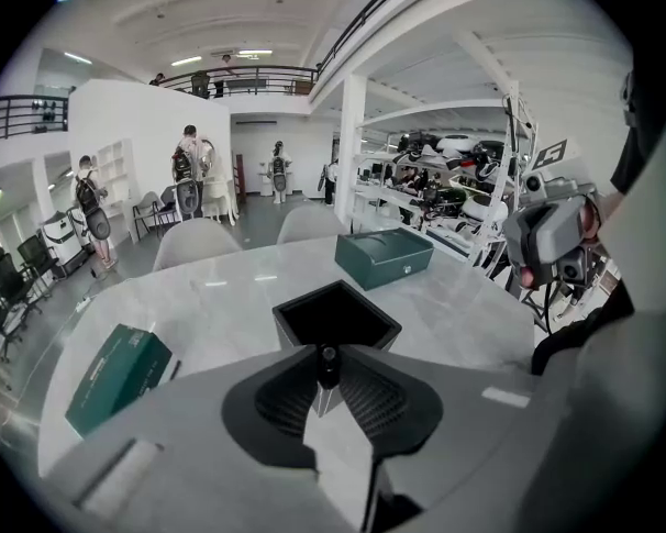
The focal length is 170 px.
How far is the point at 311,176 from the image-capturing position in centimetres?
490.4

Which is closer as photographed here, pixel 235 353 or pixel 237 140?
pixel 235 353

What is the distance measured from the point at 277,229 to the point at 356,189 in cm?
144.4

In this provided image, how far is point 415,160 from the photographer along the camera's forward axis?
1.127 metres

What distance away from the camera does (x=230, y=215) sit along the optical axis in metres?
2.566

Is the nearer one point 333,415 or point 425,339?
point 333,415

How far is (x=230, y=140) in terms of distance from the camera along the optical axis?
221.2 cm

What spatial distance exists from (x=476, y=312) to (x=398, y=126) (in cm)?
227.6

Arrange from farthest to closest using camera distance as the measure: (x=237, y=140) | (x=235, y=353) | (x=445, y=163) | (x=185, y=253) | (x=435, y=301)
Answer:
(x=237, y=140) → (x=445, y=163) → (x=185, y=253) → (x=435, y=301) → (x=235, y=353)

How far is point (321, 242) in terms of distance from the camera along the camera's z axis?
57.1 cm

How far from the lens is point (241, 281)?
362 mm

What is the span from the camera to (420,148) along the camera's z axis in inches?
42.20

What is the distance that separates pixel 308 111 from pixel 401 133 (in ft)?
9.636

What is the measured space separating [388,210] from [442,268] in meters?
2.510

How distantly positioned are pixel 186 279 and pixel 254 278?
191mm

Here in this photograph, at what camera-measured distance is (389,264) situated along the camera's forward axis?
1.200ft

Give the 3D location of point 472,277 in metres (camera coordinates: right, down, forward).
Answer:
(0.466, 0.038, 0.465)

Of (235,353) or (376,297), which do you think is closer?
(235,353)

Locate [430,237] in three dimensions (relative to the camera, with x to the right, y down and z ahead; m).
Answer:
(1.176, -0.343, 1.833)

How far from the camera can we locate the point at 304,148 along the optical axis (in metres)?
4.412

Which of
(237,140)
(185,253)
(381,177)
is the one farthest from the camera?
(237,140)

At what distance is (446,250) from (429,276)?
1507 mm

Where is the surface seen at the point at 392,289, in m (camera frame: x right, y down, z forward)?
(0.144, 0.056, 0.386)
